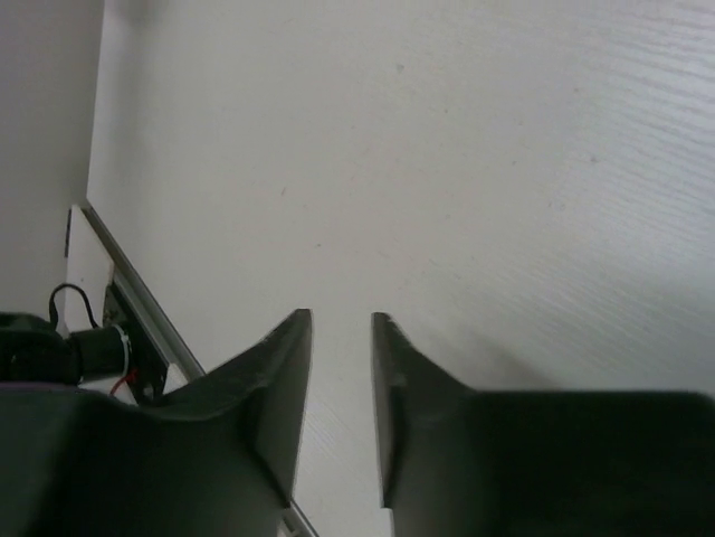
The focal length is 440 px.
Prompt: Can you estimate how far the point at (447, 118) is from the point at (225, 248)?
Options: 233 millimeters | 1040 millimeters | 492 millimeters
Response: 233 millimeters

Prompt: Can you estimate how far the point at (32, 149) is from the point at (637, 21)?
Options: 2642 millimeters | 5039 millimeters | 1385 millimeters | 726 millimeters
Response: 726 millimeters

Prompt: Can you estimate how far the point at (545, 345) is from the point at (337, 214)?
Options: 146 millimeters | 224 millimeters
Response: 146 millimeters

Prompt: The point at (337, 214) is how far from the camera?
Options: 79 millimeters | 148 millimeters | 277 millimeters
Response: 277 millimeters

